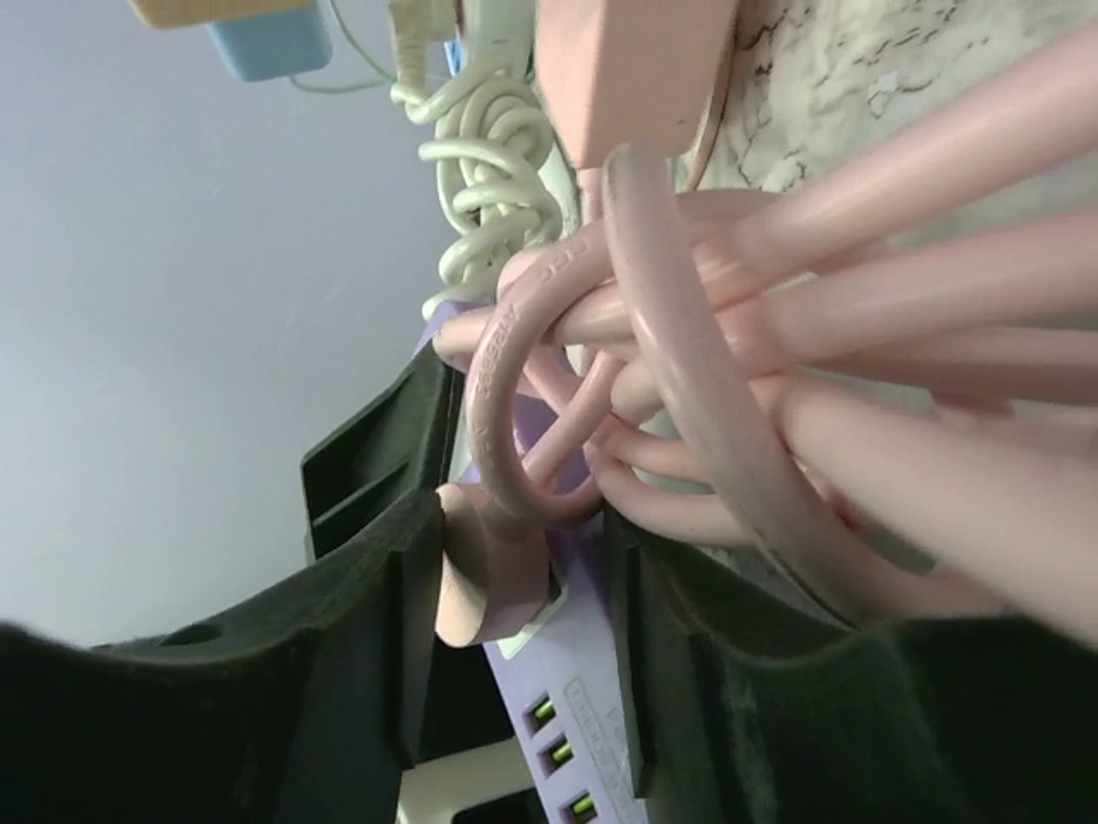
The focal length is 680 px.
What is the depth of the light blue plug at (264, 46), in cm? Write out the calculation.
Physical span ≈ 4.0 cm
Endpoints: (221, 54), (326, 35)
Span in the image = √((326 - 221)² + (54 - 35)²) = 107 px
Depth = focal length × physical span / span in the image = 680 × 4.0 / 107 = 25.4 cm
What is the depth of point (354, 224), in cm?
68.6
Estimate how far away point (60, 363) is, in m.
0.66
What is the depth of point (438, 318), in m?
0.19
